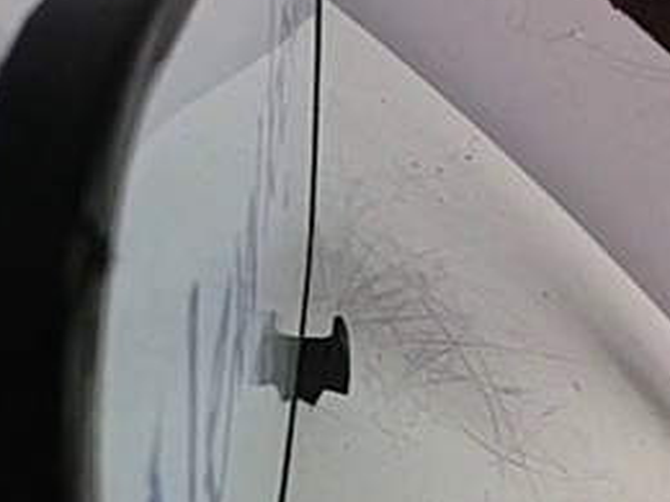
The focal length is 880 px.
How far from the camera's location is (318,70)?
61.6 cm

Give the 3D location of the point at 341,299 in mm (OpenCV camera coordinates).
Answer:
(3, 23, 423)

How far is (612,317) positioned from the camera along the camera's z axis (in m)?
0.62

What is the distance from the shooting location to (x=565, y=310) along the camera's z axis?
22.76 inches

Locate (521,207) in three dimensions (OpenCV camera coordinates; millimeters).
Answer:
(142, -34, 660)

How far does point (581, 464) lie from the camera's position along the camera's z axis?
454 millimetres

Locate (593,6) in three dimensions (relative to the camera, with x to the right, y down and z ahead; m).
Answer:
(0.220, -0.204, 0.699)

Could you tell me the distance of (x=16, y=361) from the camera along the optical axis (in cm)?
3.9

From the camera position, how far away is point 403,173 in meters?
0.57

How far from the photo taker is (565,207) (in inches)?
29.77

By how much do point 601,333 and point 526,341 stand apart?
0.11 m

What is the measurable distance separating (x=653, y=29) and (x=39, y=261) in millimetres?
260

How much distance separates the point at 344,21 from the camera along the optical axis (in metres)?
0.73

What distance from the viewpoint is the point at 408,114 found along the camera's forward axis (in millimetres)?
655
